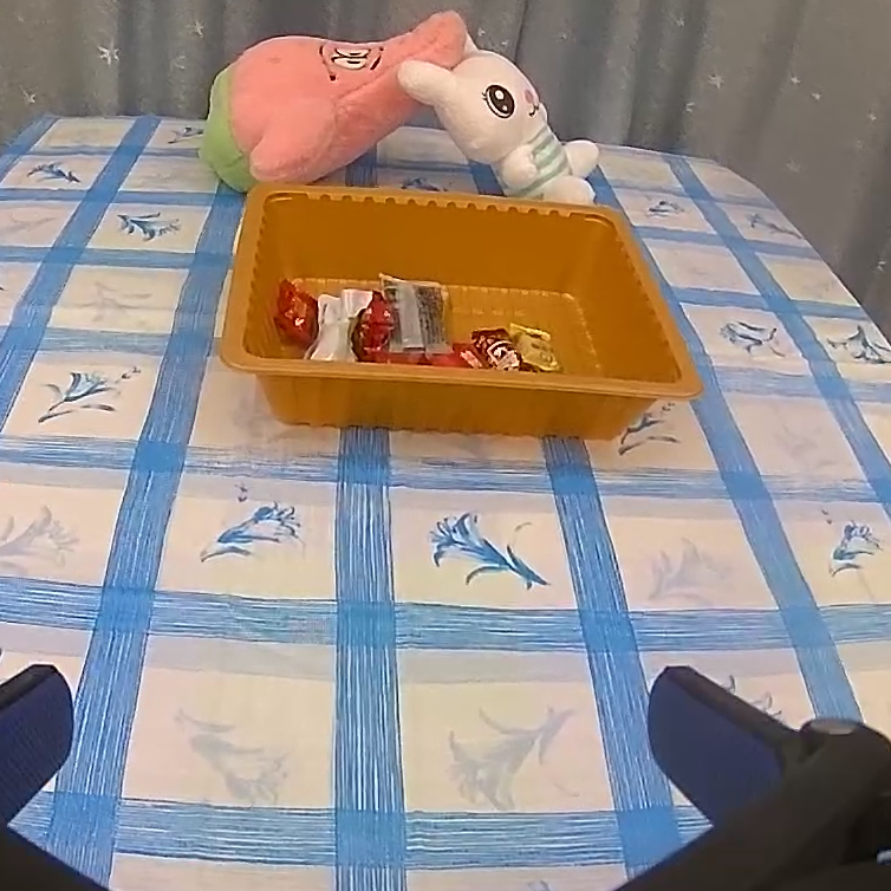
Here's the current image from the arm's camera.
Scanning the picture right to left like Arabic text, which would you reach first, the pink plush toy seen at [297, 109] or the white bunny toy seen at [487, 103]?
the white bunny toy
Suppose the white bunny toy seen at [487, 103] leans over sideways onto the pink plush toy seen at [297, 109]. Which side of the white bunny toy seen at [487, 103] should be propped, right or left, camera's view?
left
